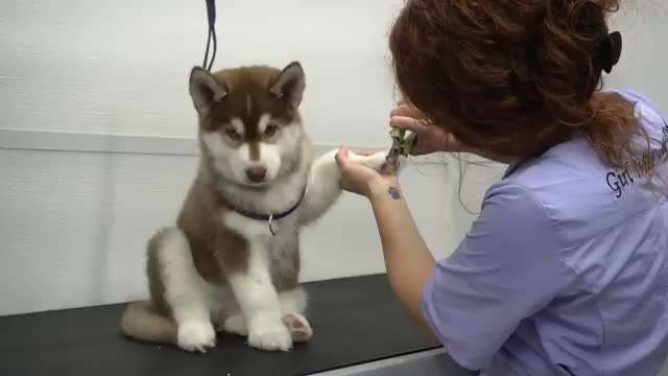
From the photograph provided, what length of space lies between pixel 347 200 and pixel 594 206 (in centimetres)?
106

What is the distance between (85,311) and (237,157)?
23.9 inches

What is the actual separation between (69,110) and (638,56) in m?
1.58

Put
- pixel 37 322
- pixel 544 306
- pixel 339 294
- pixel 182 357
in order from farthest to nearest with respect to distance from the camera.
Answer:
pixel 339 294 > pixel 37 322 > pixel 182 357 > pixel 544 306

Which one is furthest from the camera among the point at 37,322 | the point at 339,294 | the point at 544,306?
the point at 339,294

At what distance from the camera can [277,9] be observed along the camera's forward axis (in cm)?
148

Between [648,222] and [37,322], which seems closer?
[648,222]

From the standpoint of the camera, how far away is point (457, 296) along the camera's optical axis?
2.25 ft

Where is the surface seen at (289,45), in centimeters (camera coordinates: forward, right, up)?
(150, -11, 37)

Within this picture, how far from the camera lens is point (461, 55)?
633 mm

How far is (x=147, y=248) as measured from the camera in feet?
3.52

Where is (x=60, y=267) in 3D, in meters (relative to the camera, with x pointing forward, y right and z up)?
(1.31, -0.61, -0.18)

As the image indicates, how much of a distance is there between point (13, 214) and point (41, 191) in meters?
0.07

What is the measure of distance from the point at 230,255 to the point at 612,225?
0.56m

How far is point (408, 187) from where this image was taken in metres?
1.77

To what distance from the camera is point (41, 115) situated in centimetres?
126

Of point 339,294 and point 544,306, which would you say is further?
point 339,294

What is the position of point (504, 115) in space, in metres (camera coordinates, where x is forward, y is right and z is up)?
(0.65, 0.19, 0.08)

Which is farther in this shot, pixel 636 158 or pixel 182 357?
pixel 182 357

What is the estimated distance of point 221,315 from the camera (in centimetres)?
105

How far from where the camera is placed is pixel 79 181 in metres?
1.31

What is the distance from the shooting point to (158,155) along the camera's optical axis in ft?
4.52

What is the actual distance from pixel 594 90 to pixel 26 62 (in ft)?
3.65
